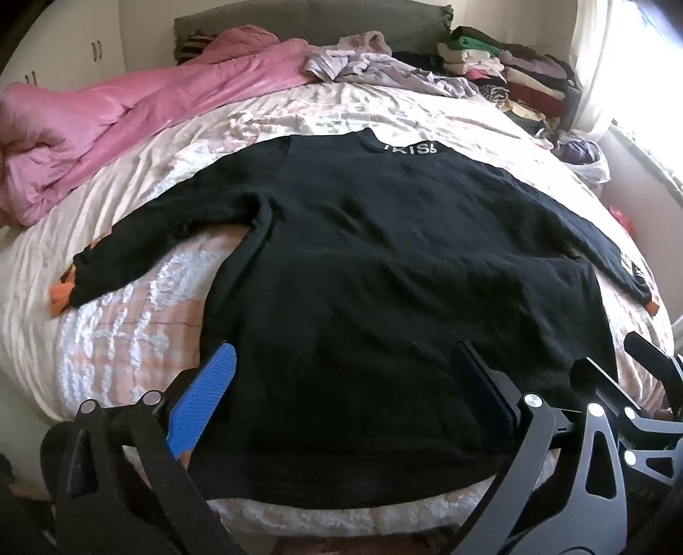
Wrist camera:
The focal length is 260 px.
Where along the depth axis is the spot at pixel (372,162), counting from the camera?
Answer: roughly 0.347 metres
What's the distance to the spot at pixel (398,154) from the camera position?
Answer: roughly 0.367 metres
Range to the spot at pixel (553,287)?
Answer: roughly 0.198 metres
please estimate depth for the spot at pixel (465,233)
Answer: roughly 0.267 metres
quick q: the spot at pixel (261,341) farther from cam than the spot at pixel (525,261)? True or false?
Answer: false
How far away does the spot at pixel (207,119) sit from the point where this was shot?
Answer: roughly 0.572 metres
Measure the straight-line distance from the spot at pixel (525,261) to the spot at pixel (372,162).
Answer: roughly 0.240 metres
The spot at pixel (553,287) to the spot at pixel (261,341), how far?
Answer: roughly 0.268 metres
